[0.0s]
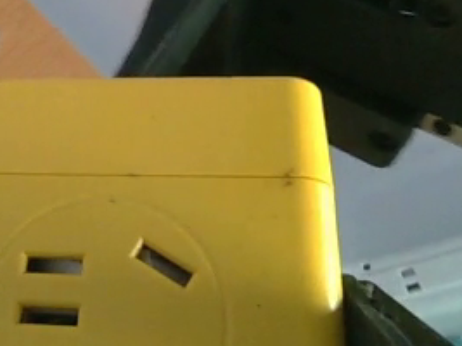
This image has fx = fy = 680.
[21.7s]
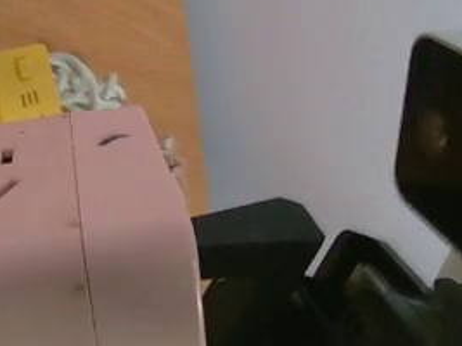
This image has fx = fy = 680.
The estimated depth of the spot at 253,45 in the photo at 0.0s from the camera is 8.2 inches.
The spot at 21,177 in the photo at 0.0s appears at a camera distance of 3.6 inches.
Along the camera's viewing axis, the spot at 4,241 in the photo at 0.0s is 3.4 inches out.
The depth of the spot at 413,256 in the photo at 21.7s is 31.3 inches.
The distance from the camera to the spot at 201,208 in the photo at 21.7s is 31.8 inches.
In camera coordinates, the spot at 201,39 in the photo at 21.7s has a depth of 34.7 inches.
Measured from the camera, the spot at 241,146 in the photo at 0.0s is 3.7 inches away.
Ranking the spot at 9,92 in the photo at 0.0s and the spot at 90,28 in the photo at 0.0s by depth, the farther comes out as the spot at 90,28 in the photo at 0.0s.
